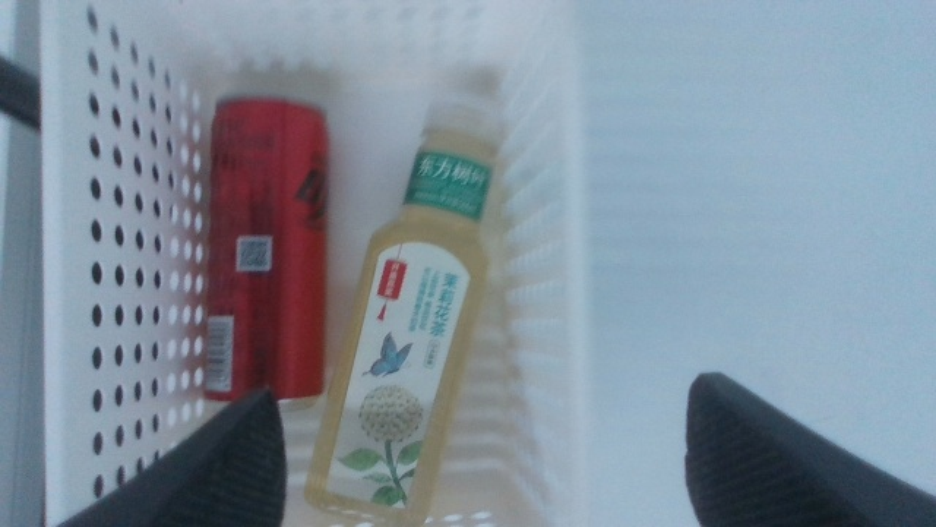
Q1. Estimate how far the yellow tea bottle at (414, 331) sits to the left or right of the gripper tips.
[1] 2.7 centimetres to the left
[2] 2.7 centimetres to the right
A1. [1]

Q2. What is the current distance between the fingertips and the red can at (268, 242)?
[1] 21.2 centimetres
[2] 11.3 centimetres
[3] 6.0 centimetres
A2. [1]

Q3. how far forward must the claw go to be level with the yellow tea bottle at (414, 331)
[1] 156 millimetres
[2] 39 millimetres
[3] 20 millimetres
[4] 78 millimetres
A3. [1]

